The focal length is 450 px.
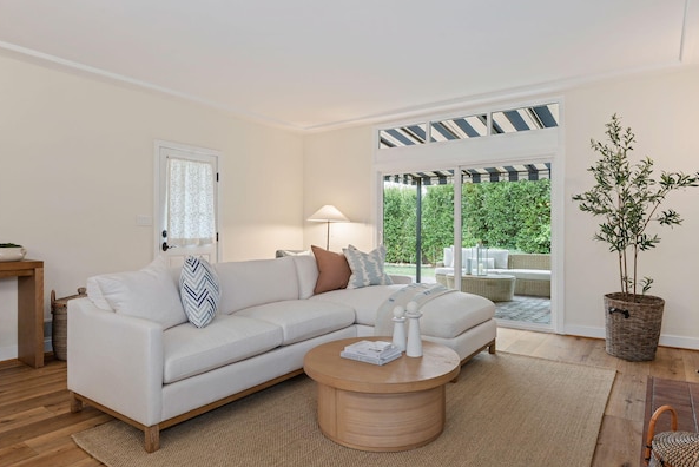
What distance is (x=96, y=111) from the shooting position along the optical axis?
4.49 m

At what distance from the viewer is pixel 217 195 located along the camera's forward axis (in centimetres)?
567

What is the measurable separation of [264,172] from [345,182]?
114cm

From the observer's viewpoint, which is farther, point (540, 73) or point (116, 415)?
point (540, 73)

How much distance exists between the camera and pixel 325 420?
235 cm

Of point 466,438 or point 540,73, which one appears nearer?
point 466,438

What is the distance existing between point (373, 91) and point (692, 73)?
9.83 ft

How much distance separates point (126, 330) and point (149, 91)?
11.0 ft

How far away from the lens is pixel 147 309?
2679 millimetres

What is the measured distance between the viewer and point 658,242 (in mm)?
3936

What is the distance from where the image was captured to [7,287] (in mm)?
3923

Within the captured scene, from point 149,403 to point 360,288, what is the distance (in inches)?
91.5

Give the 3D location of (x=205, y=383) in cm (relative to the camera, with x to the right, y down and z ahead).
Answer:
(-77, 81, 246)

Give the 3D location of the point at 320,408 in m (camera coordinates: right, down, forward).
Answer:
(-0.16, 0.93, 2.40)

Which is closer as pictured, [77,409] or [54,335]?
[77,409]

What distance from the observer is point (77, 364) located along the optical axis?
8.64 ft

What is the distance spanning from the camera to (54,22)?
3.36 m

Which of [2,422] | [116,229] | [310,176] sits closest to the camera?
[2,422]

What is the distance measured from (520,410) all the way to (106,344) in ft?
7.78

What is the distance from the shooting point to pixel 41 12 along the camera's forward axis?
3.20m

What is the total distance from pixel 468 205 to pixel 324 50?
2607 mm

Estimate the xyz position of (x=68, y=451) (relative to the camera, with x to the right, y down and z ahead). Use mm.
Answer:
(-1368, 1061, 2245)

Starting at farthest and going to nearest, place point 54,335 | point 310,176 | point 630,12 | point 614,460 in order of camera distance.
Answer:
point 310,176 > point 54,335 > point 630,12 > point 614,460
